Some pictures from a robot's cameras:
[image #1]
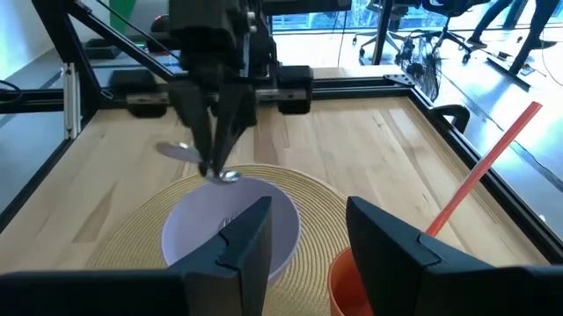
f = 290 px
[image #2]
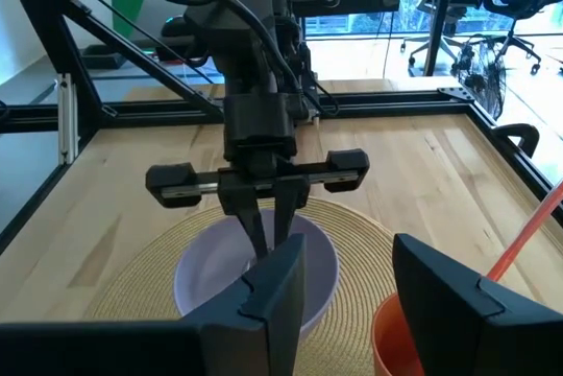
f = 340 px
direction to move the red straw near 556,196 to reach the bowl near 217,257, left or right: left
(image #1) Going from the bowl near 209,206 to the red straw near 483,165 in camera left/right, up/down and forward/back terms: 9.4 in right, 2.2 in up and 5.9 in back.
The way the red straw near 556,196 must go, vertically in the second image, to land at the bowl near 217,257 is down.
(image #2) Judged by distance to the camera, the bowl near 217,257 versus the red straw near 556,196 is farther.
